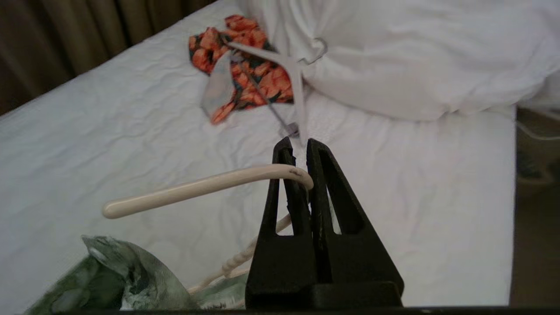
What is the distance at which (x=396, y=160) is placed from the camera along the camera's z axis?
708 mm

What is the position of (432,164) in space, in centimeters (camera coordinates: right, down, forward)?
(38.0, 1.8, 70.8)

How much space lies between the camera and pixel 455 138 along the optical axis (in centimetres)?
77.9

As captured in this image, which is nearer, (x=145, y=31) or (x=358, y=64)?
(x=358, y=64)

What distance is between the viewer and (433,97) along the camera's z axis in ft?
2.371

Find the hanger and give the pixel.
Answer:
(196, 188)

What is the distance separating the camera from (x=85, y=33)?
132.9cm

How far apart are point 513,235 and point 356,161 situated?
0.378 m

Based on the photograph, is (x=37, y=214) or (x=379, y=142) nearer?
(x=37, y=214)

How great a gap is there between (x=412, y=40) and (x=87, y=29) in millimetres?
1446

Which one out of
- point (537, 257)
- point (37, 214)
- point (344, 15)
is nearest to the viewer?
point (37, 214)

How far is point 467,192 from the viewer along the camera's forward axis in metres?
0.665

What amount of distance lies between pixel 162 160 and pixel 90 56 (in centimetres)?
110.7

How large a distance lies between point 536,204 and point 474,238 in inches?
46.30

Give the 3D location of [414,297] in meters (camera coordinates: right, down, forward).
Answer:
(0.238, 0.251, 0.500)

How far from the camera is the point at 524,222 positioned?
1316 millimetres

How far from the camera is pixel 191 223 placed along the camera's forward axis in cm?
56.2

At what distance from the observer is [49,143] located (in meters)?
0.639
